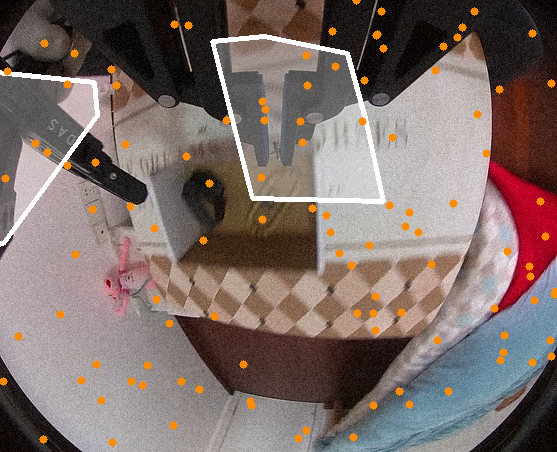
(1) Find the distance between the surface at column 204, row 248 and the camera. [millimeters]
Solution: 269 mm
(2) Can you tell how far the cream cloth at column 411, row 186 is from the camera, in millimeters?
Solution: 215 mm
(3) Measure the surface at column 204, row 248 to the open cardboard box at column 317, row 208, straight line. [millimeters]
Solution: 167 mm
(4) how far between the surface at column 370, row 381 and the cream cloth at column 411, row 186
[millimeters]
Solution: 1715 mm
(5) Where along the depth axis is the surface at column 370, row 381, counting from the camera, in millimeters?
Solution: 1157 mm
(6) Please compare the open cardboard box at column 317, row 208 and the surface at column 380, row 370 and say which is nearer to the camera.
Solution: the open cardboard box at column 317, row 208
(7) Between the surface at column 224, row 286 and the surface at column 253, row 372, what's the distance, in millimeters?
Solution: 1528 mm
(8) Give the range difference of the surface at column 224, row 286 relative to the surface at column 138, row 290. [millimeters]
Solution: -376 mm
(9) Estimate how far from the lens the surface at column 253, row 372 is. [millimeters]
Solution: 1364 mm
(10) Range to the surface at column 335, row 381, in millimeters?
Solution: 1218 mm
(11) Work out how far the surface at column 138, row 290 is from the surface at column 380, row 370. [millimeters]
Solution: 1549 mm
